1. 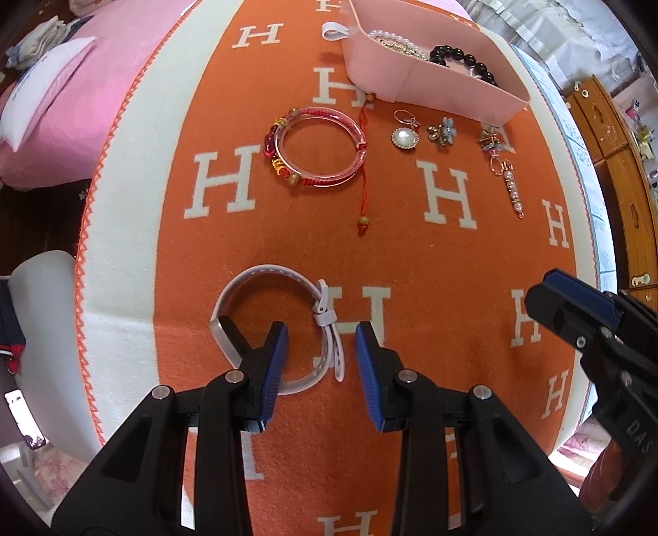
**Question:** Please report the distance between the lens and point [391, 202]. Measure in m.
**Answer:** Around 0.150 metres.

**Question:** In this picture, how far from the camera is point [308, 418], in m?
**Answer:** Around 0.124 metres.

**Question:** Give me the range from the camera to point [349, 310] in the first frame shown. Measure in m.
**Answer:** Around 0.137 metres.

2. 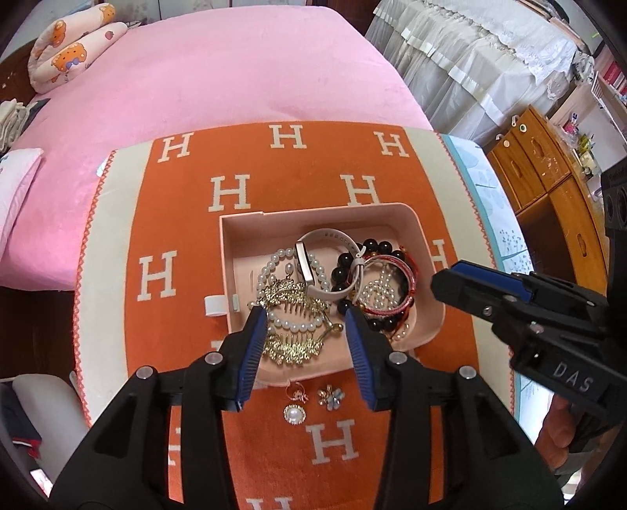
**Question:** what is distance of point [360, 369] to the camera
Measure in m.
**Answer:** Around 0.085 metres.

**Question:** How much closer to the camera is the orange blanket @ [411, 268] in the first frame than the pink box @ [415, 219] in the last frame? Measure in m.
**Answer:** 0.067 metres.

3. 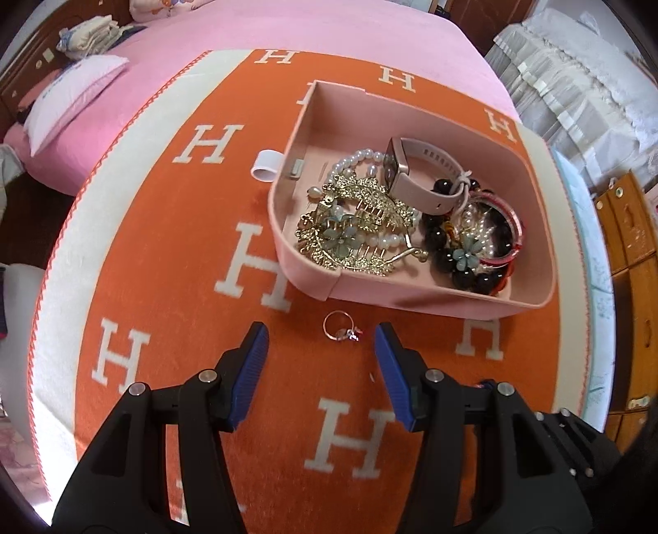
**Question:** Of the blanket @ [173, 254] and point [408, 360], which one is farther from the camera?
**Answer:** The blanket @ [173, 254].

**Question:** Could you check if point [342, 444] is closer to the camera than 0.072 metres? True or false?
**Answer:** False.

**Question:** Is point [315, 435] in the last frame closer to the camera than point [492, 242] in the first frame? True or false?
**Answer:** True.

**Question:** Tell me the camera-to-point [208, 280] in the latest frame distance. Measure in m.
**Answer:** Around 0.136 metres.

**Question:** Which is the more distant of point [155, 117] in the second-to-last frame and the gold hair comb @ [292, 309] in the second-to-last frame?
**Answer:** Point [155, 117] in the second-to-last frame.

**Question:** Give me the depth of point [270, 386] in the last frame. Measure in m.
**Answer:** Around 0.119 metres.

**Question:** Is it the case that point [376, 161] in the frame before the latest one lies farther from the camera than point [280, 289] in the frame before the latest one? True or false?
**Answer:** True.

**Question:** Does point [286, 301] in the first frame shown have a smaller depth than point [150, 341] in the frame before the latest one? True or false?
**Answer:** True.

